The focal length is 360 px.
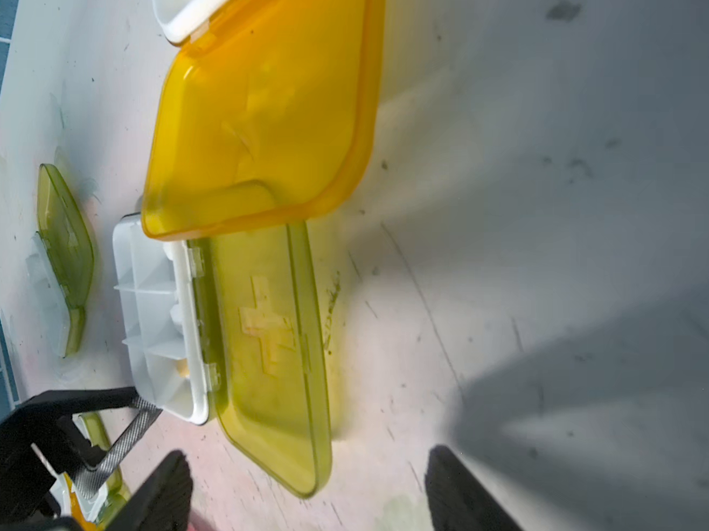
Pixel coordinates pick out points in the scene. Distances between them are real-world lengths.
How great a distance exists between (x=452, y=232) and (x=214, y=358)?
100 mm

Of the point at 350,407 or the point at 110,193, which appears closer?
the point at 350,407

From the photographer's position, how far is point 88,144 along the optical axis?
22.0 centimetres

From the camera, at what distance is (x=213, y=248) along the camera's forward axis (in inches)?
5.28

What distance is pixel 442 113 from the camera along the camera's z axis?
0.311ft

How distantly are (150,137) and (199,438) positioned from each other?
0.503 ft

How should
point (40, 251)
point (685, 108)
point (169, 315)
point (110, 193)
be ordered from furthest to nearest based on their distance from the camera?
point (40, 251)
point (110, 193)
point (169, 315)
point (685, 108)

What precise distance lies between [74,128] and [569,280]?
0.299 meters

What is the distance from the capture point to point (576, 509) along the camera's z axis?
0.094 m

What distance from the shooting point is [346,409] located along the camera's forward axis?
5.06 inches

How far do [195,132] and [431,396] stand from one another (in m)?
0.113

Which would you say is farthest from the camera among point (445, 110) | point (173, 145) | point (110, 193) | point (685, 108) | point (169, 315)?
point (110, 193)

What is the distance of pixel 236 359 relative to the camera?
0.138 meters

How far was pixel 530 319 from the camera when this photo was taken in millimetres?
93

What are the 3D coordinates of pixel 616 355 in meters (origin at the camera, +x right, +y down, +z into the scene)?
(0.053, 0.017, 0.085)

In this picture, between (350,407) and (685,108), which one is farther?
(350,407)

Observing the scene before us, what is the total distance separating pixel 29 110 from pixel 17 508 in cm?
30.0

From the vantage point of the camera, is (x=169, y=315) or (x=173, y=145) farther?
(x=169, y=315)

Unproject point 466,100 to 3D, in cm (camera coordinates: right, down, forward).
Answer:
(2.6, -3.7, 9.2)

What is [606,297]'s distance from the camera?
0.084 metres

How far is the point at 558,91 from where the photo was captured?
82 millimetres

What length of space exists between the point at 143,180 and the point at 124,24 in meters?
0.076

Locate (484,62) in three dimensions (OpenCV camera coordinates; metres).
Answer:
(0.029, -0.044, 0.088)
